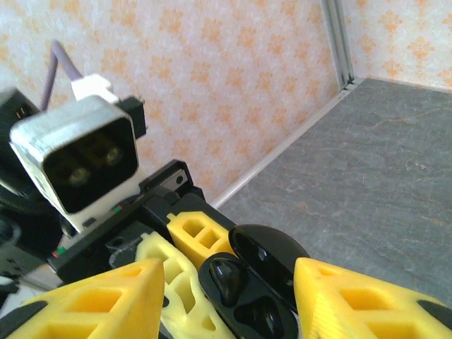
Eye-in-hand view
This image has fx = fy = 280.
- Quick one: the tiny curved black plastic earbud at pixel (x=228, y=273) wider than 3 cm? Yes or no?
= no
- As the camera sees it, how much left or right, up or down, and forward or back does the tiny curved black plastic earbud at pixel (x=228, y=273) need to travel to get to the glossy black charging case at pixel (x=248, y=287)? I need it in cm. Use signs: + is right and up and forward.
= [+0.9, -0.7, +0.2]
